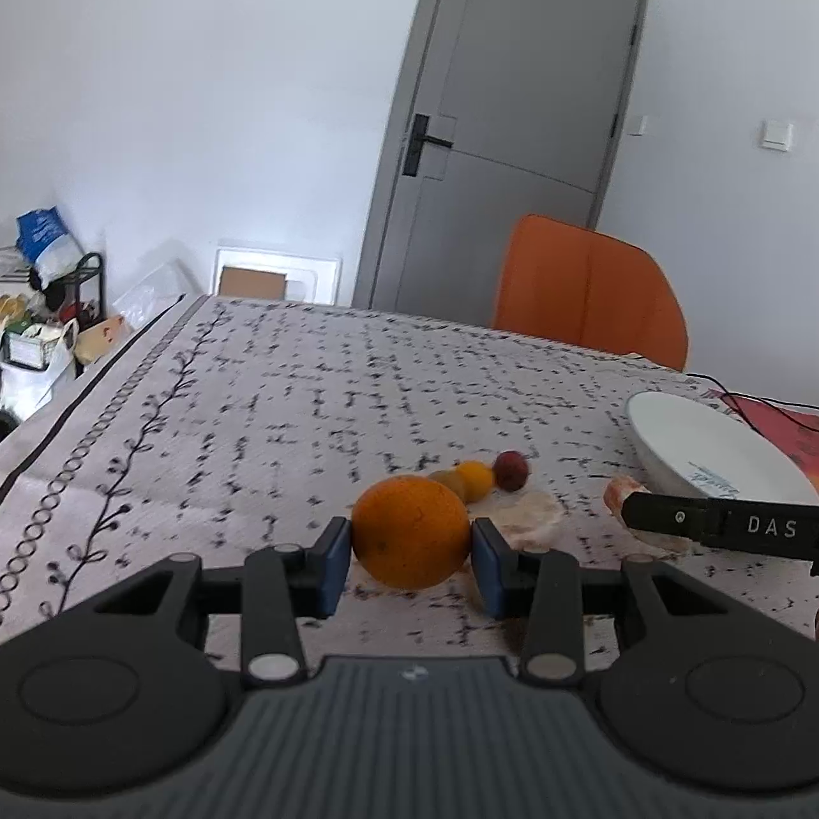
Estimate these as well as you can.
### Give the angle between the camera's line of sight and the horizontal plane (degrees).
28

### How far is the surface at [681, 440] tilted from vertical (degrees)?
65

